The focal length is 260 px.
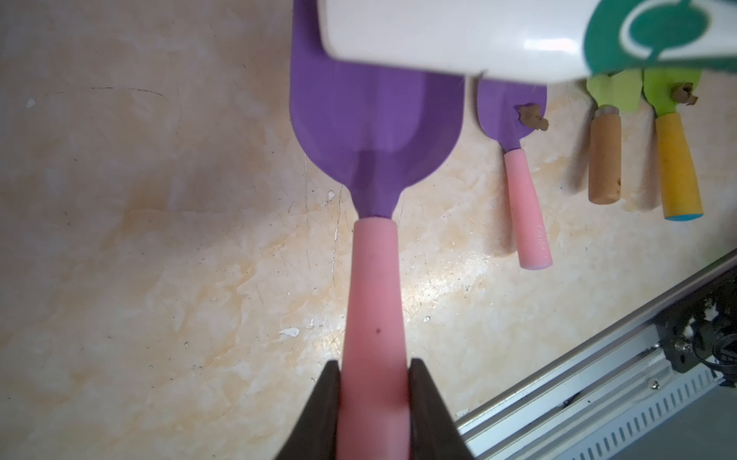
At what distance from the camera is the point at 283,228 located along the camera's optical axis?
0.734 feet

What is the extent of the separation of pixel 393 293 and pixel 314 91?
0.252ft

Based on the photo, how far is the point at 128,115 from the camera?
0.651 feet

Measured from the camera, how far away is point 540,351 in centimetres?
27.6

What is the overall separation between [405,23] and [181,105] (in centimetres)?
20.4

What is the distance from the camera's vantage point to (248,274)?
0.222m

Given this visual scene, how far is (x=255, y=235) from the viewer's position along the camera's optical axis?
8.67 inches

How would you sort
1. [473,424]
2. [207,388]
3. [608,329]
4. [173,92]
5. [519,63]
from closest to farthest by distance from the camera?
[519,63], [173,92], [207,388], [473,424], [608,329]

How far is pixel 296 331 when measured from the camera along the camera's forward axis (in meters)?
0.233

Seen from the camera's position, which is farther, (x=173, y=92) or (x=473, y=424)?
(x=473, y=424)

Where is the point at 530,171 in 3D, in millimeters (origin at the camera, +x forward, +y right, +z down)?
(258, 158, -52)

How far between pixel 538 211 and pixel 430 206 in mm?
93

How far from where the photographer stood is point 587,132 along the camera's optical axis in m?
0.266

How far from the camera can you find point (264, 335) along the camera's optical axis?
0.228 metres

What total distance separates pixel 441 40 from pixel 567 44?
3.7cm

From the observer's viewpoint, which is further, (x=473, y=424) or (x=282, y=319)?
(x=473, y=424)

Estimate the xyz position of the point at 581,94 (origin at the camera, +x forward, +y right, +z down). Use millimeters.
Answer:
(261, 211, -126)

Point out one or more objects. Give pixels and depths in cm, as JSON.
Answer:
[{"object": "purple trowel", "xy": [374, 131], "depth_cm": 10.3}]
